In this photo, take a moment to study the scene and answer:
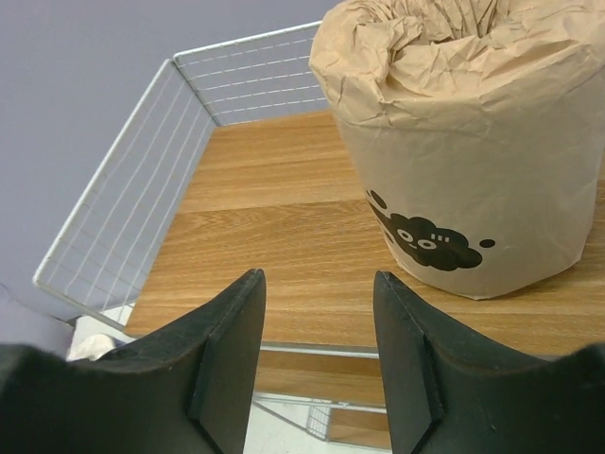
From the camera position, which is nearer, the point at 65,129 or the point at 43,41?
the point at 43,41

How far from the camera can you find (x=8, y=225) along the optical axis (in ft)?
2.199

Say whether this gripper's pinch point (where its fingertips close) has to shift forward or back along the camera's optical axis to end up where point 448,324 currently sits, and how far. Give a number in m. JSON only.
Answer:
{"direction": "back", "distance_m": 0.058}

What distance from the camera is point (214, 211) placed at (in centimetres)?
30.4

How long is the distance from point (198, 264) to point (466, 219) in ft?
0.614

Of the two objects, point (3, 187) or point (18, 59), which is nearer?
point (18, 59)

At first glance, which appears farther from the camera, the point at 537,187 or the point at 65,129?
the point at 65,129

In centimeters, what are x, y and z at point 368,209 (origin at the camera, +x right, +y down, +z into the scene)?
(4.1, -1.1, 25.3)

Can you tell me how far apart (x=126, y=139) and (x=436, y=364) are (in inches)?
10.72

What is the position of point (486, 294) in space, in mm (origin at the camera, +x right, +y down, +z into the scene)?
(87, 32, 188)

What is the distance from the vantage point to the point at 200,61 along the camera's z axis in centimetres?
32.5

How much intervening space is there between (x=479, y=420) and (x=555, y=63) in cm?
10.0

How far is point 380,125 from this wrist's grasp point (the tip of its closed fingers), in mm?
57

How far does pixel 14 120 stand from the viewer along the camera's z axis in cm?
52.0

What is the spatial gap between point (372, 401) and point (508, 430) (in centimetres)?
32.5

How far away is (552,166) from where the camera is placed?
0.423 ft

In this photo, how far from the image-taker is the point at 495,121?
11.5 cm

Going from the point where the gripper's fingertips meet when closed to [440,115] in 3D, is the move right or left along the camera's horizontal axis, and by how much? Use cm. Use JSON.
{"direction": "right", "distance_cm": 3.5}

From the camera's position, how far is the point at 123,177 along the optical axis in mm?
281

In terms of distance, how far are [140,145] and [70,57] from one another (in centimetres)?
25.4

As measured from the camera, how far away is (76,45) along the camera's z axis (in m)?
0.454

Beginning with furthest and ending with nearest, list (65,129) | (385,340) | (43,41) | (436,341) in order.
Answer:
1. (65,129)
2. (43,41)
3. (385,340)
4. (436,341)

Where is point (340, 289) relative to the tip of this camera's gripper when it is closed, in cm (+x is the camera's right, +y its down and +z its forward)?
(1.6, 1.7, 7.8)

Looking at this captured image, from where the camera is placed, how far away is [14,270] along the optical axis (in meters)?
0.771

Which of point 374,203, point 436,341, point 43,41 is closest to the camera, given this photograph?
point 436,341

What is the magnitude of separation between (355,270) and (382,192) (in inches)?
3.15

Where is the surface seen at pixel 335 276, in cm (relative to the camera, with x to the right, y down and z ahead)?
(1.9, 2.8, 23.4)
